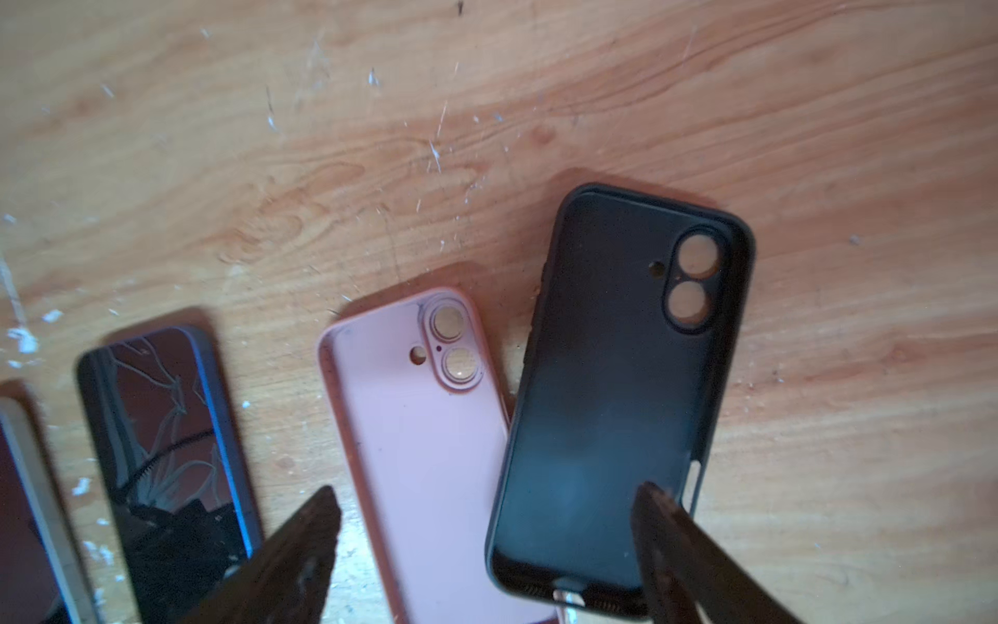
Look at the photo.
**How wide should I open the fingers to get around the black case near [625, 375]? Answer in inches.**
3 inches

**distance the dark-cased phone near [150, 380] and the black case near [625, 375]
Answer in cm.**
The distance is about 22 centimeters.

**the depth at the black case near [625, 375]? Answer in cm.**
About 14 centimeters.

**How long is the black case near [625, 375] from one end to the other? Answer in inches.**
It comes to about 6 inches.

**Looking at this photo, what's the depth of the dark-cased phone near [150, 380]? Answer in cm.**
The depth is 17 centimeters.

